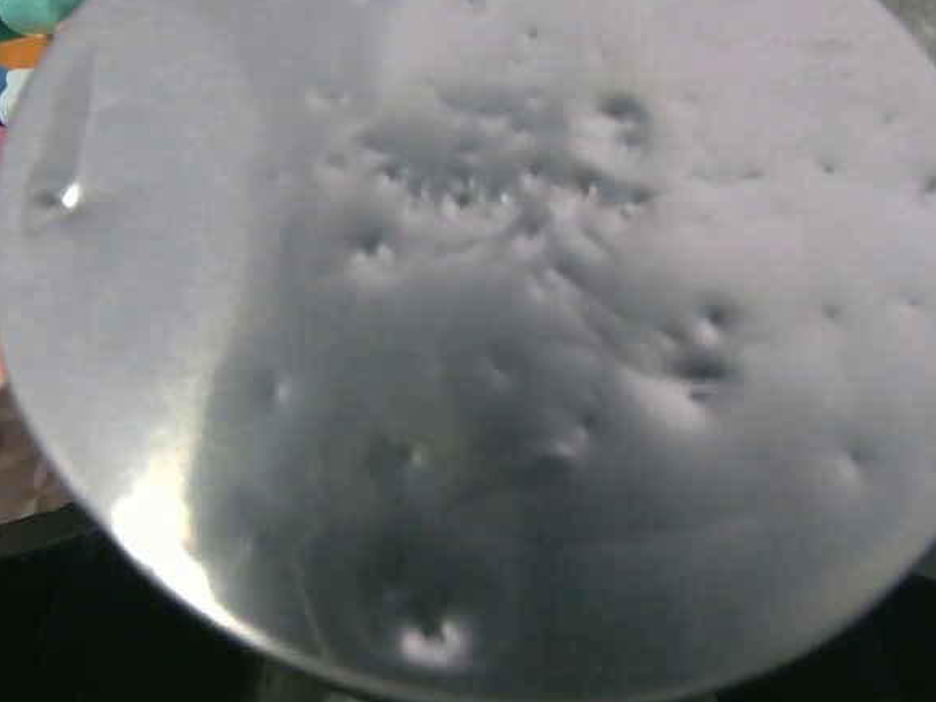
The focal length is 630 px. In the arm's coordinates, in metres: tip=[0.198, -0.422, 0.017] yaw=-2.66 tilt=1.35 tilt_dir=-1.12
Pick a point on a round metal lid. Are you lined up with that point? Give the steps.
Round metal lid: pixel (523, 339)
Going straight down, the gripper lands at: (484, 435)
Gap right in the image ≈ -0.001 m
Gap up in the image ≈ -0.024 m, after correcting for the viewing angle (in raw pixels, the point is above the landing spot)
Image right, in the arm's axes = (cos(yaw), sin(yaw)) = (cos(-2.66), sin(-2.66)) = (-0.886, -0.463)
Image up, in the arm's axes = (-sin(yaw), cos(yaw)) = (0.463, -0.886)
Move = gap right × image right + gap up × image up = -0.001 × (-0.886, -0.463) + (-0.024) × (0.463, -0.886) = (-0.010, 0.022) m
Goal = tip + move = (0.198, -0.422) + (-0.010, 0.022) = (0.188, -0.400) m
Length of the move = √((-0.010)² + 0.022²) = 0.024 m
Lined up (within 0.02 m)? 0.024 ≥ 0.02, so no
